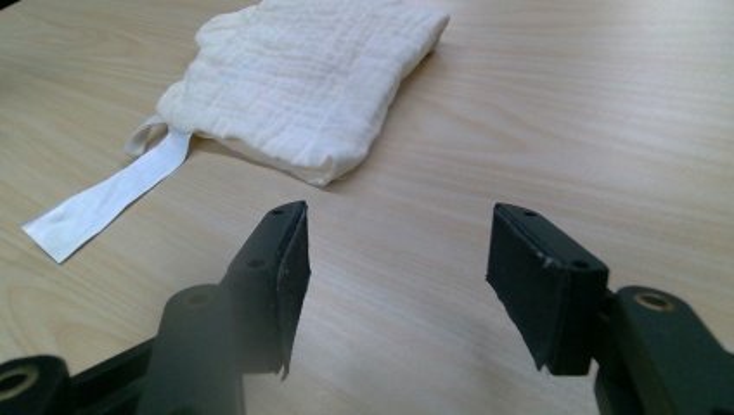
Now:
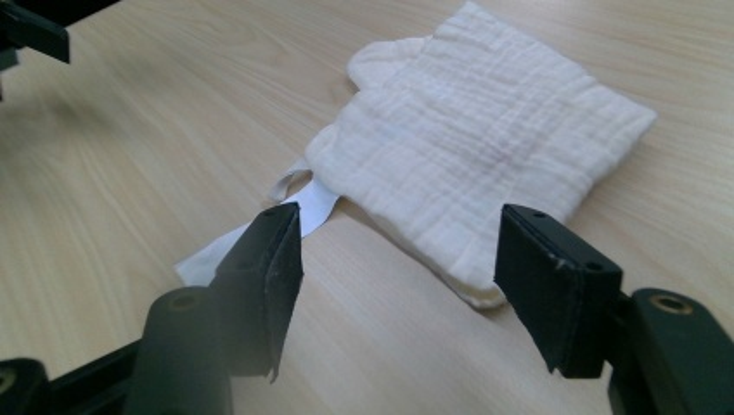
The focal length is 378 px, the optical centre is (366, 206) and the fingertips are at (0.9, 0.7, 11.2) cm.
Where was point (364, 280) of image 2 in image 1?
[222, 195]
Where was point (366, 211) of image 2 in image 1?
[217, 139]
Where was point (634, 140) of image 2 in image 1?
[431, 31]
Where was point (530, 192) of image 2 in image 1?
[355, 86]
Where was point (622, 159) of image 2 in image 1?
[424, 46]
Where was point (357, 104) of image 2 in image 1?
[201, 58]
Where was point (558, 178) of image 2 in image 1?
[373, 69]
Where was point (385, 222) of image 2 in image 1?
[234, 142]
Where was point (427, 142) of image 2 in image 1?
[267, 74]
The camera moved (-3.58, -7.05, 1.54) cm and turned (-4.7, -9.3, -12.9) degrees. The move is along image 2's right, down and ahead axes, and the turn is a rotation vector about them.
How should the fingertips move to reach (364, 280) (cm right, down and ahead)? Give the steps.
Same point in image 1: (222, 195)
Lens distortion: small
Without the rotation = (222, 195) rotated by (4.7, 9.3, 12.9) degrees = (296, 141)
Disparity in y = 141 - 280 = -139 px
Pixels from centre = 141 - 206 = -65 px
Depth = (focal length · move down - pixels from centre · move ahead) / disparity = (378 · (-7.05) - (-65) · 1.54) / (-139) = (-2664.9 - (-100.1)) / (-139) = -2564.8 / (-139) = 18.5 cm
Right of the camera = (x - centre x) · depth / focal length = (364 - 366) · 18.5 / 378 = -0.1 cm
Down from the camera = (y - centre y) · depth / focal length = (280 - 206) · 18.5 / 378 = 3.6 cm
From the fingertips = (right, down, depth) - fingertips = (-0.1, 3.6, 18.5) - (0.9, 0.7, 11.2) = (-1.0, 2.9, 7.3) cm
Would closing now pinch that exact spot? no
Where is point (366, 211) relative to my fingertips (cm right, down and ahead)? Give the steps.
Same point in image 1: (217, 139)
Lens distortion: small
Without the rotation = (217, 139) rotated by (4.7, 9.3, 12.9) degrees = (303, 86)
Disparity in y = 86 - 211 = -125 px
Pixels from centre = 86 - 206 = -120 px
Depth = (focal length · move down - pixels from centre · move ahead) / disparity = (378 · (-7.05) - (-120) · 1.54) / (-125) = (-2664.9 - (-184.8)) / (-125) = -2480.1 / (-125) = 19.8 cm
Right of the camera = (x - centre x) · depth / focal length = (366 - 366) · 19.8 / 378 = 0.0 cm
Down from the camera = (y - centre y) · depth / focal length = (211 - 206) · 19.8 / 378 = 0.3 cm
From the fingertips = (right, down, depth) - fingertips = (0.0, 0.3, 19.8) - (0.9, 0.7, 11.2) = (-0.9, -0.4, 8.6) cm
Would closing now pinch that exact spot? no
